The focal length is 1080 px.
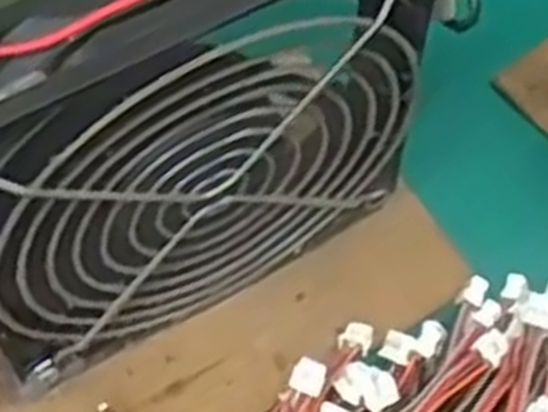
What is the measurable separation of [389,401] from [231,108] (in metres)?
0.09

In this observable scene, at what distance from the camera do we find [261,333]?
30.5cm

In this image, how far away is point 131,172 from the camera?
234 millimetres

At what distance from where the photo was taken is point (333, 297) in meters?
0.31

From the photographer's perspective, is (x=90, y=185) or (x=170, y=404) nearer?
(x=90, y=185)

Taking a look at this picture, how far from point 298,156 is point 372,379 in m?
0.06

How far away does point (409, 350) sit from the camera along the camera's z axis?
29.2 centimetres

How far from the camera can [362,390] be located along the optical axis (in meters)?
0.28

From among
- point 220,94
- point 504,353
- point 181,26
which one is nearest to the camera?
point 181,26

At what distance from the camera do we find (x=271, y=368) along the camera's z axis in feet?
0.98

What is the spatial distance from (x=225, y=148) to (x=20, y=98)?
0.194 feet

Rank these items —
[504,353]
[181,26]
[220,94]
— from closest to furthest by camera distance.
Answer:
[181,26] → [220,94] → [504,353]

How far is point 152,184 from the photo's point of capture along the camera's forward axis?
240 mm

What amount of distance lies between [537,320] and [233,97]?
0.10 meters

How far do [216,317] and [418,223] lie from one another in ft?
0.22

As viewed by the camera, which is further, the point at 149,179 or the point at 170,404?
the point at 170,404

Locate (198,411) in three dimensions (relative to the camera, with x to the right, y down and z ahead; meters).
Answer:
(-0.021, 0.055, 0.295)

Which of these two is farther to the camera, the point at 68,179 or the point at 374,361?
the point at 374,361

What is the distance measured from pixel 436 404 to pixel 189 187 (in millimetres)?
89

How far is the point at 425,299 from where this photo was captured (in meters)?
0.31

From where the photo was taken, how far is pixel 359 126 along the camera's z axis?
26.8cm

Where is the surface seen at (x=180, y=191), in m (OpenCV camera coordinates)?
(-0.021, -0.003, 0.247)

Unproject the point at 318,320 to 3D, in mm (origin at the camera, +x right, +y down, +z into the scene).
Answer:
(12, 32, 307)
